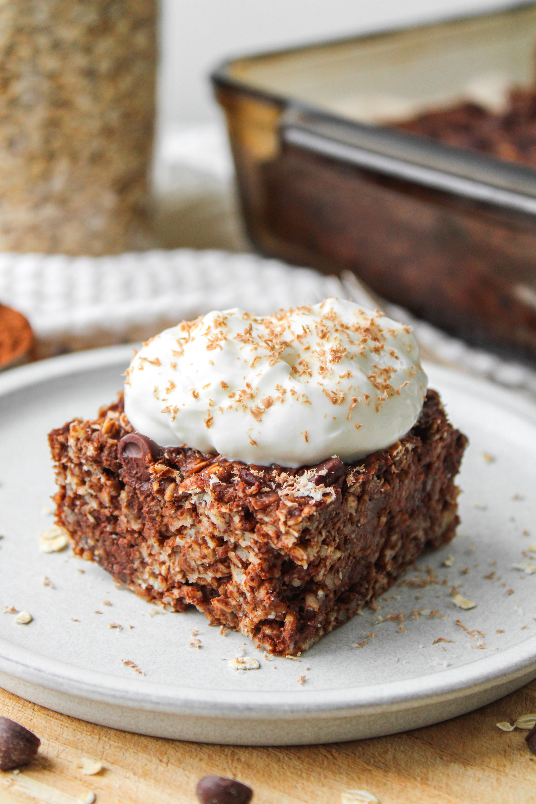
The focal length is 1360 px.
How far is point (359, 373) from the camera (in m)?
0.28
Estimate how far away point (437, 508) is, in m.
0.31
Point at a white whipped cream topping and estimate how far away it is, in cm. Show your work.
Pixel: (279, 385)
Edge pixels: (124, 390), (426, 378)
Span in pixels = sqrt((426 - 124)**2 + (390 - 378)**2) = 302 px
True span ~ 6.3 cm
Depth = focal length * true span / span in pixels = 1360 * 6.3 / 302 = 28.4 cm
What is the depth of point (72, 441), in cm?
29.2
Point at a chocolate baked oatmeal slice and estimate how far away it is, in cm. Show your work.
Pixel: (255, 522)
Edge pixels: (59, 516), (454, 529)
Span in pixels = sqrt((454 - 59)**2 + (529 - 516)**2) = 395 px
True span ~ 8.2 cm
Depth = focal length * true span / span in pixels = 1360 * 8.2 / 395 = 28.2 cm
